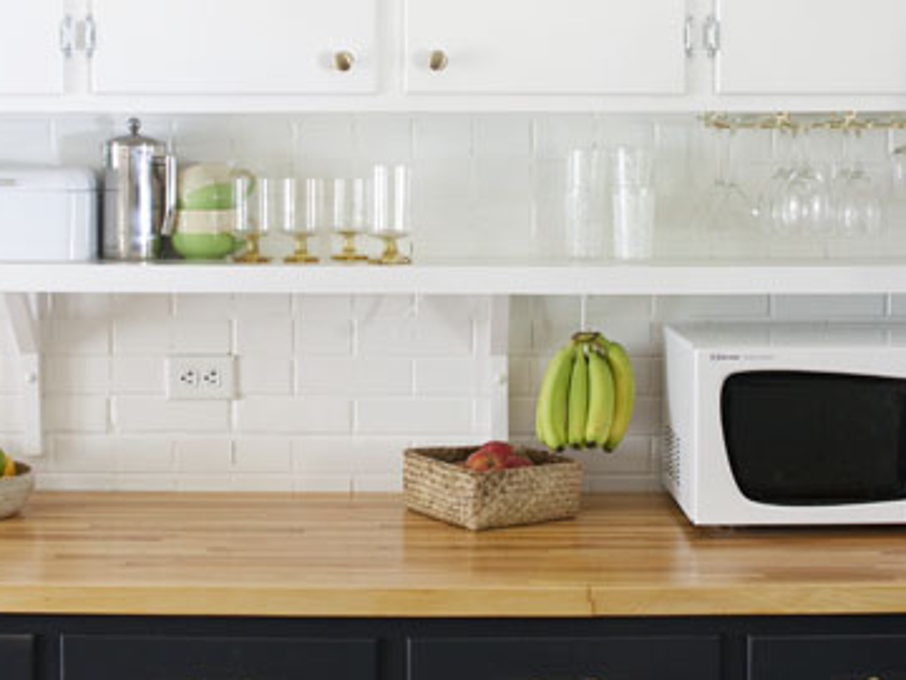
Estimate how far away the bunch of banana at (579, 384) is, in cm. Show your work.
Edges: (585, 331), (585, 450)
True size ≈ 21.1 cm
Apparent size = 450 - 331 = 119 px
Focal length ≈ 1510 px
Depth = focal length × true size / apparent size = 1510 × 21.1 / 119 = 267.7 cm
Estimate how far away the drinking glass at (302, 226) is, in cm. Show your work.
Edges: (304, 178), (304, 263)
True size ≈ 15.1 cm
Apparent size = 263 - 178 = 85 px
Depth = focal length × true size / apparent size = 1510 × 15.1 / 85 = 268.2 cm
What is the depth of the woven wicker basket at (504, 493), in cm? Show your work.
Edges: (401, 489), (585, 489)
True size ≈ 31.0 cm
Apparent size = 585 - 401 = 184 px
Depth = focal length × true size / apparent size = 1510 × 31.0 / 184 = 254.4 cm
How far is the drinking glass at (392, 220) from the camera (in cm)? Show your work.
Edges: (389, 166), (390, 264)
True size ≈ 17.2 cm
Apparent size = √((390 - 389)² + (264 - 166)²) = 98 px
Depth = focal length × true size / apparent size = 1510 × 17.2 / 98 = 265.0 cm
